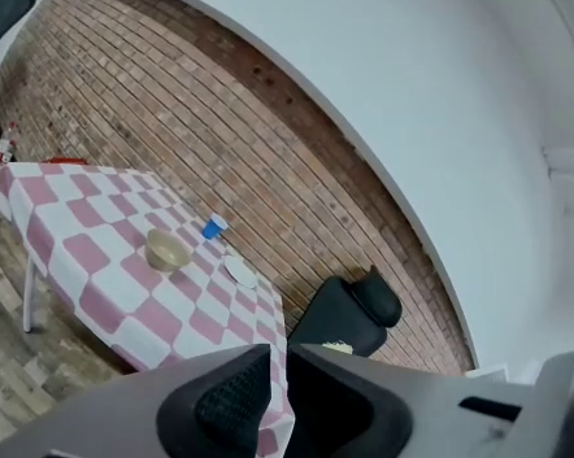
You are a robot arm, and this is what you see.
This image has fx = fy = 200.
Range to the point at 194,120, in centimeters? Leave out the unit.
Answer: 75.7
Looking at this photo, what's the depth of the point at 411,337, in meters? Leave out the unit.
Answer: 1.082
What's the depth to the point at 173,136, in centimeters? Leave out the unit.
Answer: 75.8
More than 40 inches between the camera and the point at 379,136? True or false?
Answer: False
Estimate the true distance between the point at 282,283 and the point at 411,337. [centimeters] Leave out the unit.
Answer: 99.1
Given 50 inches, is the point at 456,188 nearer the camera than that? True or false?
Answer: True
